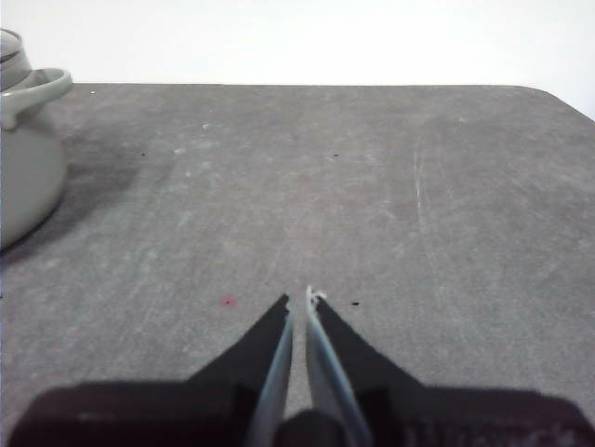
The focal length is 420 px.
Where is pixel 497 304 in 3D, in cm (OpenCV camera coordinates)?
(13.4, 5.8, 29.3)

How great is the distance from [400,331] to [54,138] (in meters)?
0.33

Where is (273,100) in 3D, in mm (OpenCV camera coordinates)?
(-49, -192, 662)

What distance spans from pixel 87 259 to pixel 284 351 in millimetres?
286

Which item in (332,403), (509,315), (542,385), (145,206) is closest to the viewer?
(332,403)

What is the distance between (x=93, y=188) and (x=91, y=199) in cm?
2.2

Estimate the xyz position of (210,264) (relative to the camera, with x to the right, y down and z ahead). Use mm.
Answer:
(-74, 33, 329)

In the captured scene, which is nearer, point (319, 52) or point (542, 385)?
point (542, 385)

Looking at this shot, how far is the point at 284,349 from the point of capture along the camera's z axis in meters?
0.10

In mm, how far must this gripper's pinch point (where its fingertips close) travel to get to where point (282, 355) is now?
39

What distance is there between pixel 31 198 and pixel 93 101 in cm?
37.4

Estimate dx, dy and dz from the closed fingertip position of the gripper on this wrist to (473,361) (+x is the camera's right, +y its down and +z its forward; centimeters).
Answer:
(10.2, 5.8, 12.1)

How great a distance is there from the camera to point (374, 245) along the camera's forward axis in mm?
350

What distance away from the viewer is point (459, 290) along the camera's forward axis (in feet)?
1.00

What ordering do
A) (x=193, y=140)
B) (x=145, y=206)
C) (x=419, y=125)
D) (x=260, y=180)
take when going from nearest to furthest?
(x=145, y=206) < (x=260, y=180) < (x=193, y=140) < (x=419, y=125)

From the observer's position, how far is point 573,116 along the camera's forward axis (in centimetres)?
60.2

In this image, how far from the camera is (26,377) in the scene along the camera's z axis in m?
0.24

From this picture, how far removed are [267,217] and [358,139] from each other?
0.21m

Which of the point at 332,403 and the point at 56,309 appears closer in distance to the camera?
the point at 332,403

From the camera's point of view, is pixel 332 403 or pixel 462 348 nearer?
pixel 332 403

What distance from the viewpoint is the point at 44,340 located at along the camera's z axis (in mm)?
265

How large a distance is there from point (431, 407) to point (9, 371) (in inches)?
10.90

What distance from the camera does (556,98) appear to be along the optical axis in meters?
0.67

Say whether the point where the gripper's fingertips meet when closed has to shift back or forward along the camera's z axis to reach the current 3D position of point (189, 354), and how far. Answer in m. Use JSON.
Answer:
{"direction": "forward", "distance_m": 0.124}

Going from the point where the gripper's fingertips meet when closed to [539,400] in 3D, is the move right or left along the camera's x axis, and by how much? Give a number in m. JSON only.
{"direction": "right", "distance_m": 0.032}

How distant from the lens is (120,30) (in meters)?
0.67

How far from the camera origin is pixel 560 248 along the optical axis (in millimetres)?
348
